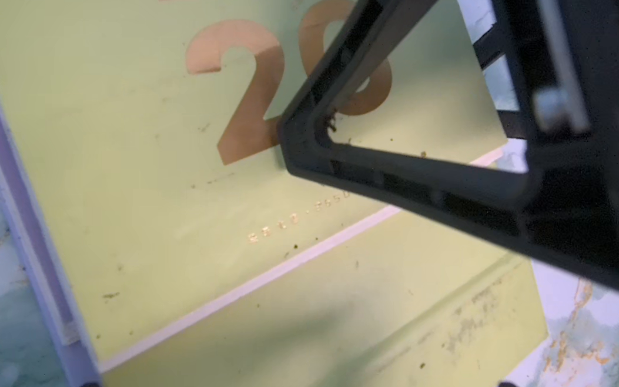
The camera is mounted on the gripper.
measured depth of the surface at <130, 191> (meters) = 0.096
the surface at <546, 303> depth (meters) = 0.204
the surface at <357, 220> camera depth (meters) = 0.123
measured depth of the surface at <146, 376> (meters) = 0.095
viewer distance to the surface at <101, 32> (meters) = 0.096
